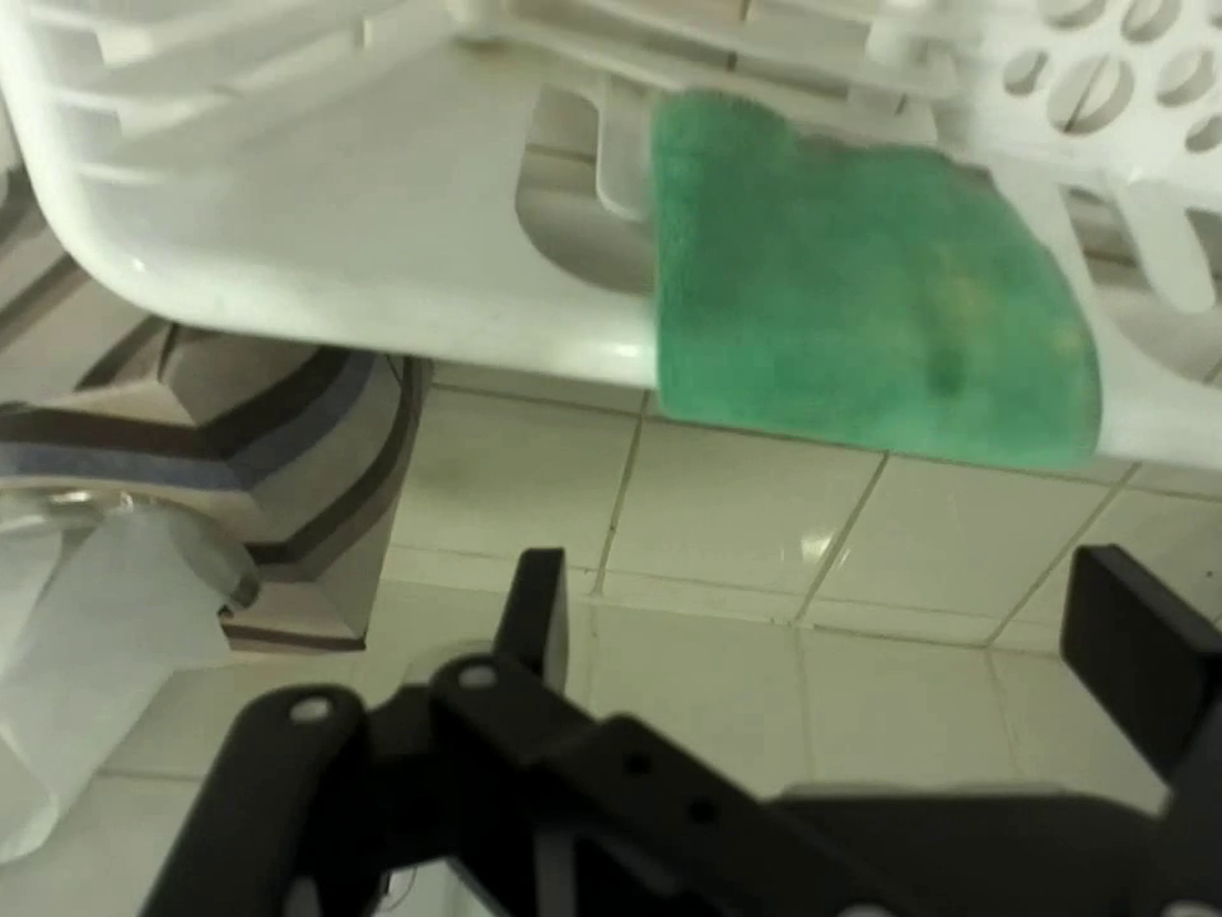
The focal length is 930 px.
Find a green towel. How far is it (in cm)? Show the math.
Position in the image: (871, 316)
Opposite edges: (658, 250), (1081, 314)
Span in pixels = √((1081 − 658)² + (314 − 250)²) = 428 px
Real span ≈ 10.6 cm
Depth = focal length × real span / span in pixels = 930 × 10.6 / 428 = 23.0 cm
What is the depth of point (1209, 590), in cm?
47.7
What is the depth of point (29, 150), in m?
0.18
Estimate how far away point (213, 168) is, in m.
0.20
